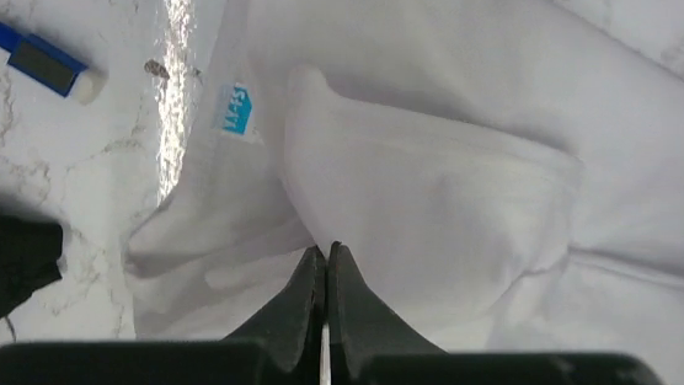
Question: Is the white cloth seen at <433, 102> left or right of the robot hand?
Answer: Right.

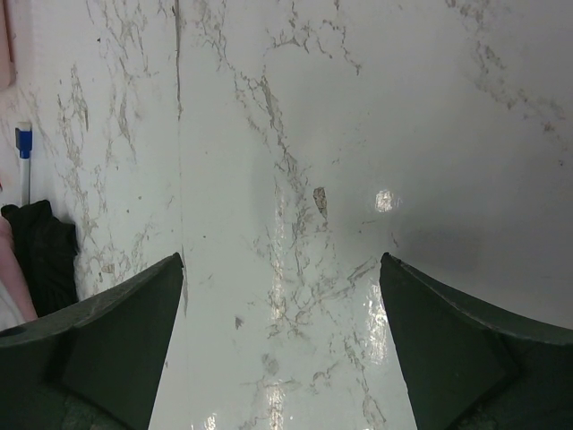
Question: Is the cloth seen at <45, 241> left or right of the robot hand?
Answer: Left.

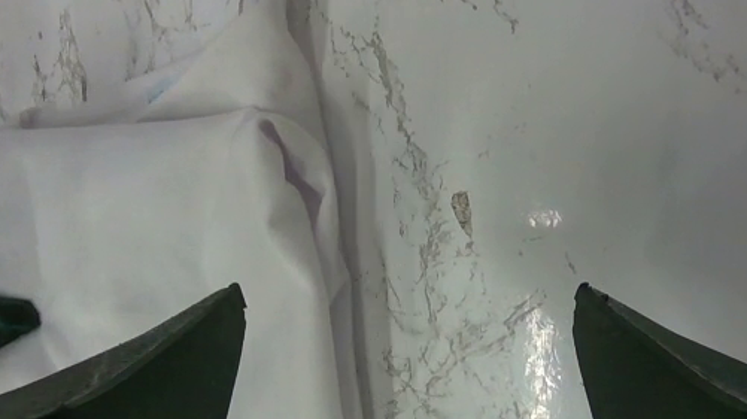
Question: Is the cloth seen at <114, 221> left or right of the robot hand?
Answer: Left.

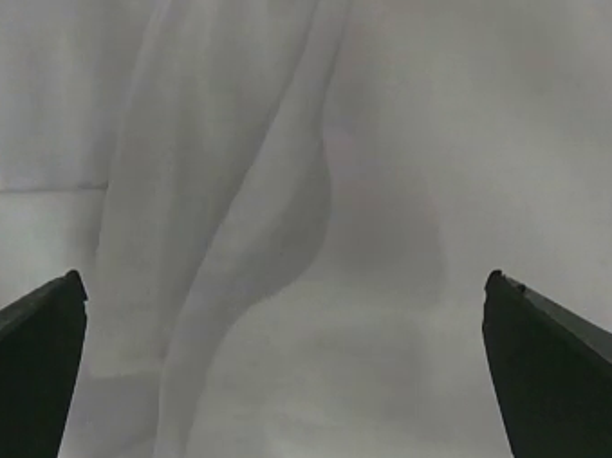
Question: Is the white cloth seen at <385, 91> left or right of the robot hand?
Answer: Right.

